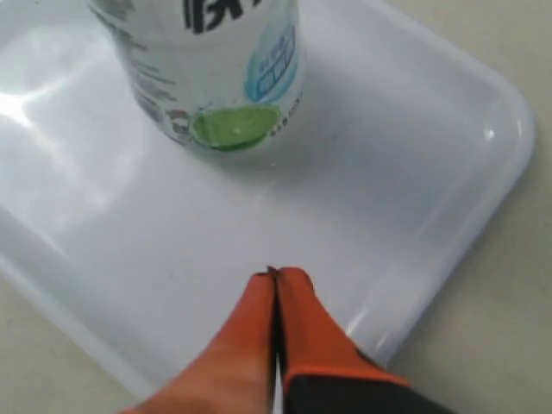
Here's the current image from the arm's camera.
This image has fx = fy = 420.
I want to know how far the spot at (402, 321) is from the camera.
Somewhere near 16.7 centimetres.
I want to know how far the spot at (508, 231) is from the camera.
Somewhere near 17.8 centimetres.
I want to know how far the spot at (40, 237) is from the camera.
Somewhere near 18.2 centimetres.
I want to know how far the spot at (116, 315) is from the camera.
Somewhere near 17.3 centimetres.
